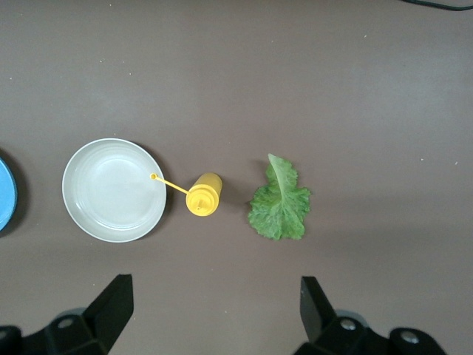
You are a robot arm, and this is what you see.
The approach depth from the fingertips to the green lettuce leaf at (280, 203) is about 364 millimetres.
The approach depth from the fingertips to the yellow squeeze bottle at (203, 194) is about 240 millimetres.
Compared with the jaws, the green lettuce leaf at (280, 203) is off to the right.
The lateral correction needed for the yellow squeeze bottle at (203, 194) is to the left.
